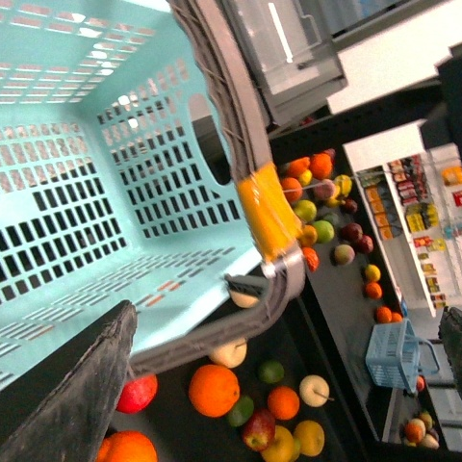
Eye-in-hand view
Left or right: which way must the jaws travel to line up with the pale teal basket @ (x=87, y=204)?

left

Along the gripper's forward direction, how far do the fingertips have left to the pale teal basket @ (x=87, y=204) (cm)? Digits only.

33.9

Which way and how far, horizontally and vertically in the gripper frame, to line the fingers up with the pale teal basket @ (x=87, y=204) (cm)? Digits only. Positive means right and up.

[-20.7, -12.9]

